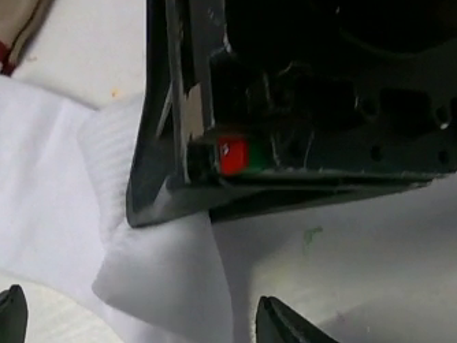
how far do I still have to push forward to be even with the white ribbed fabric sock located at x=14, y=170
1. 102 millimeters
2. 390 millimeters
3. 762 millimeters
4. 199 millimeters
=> 1
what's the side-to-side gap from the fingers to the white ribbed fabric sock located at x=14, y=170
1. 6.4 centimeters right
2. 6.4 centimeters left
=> 2
